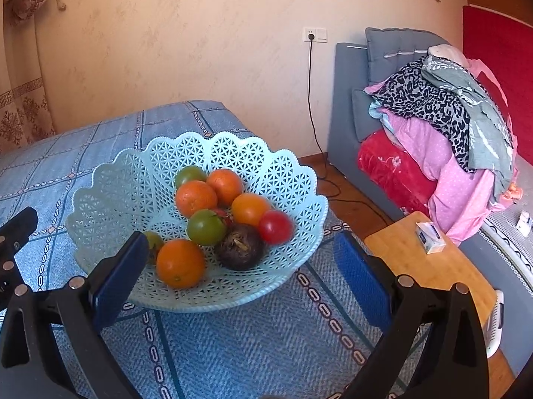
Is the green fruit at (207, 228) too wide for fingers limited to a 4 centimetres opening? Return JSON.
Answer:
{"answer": false}
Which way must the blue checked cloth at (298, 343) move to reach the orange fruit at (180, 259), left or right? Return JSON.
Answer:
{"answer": "left"}
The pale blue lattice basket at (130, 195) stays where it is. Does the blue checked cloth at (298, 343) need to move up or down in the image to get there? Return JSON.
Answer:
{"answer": "up"}
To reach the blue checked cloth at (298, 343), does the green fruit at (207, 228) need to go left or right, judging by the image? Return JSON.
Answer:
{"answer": "right"}
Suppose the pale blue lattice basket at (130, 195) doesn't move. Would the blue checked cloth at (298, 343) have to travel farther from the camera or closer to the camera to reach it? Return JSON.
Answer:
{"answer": "farther"}
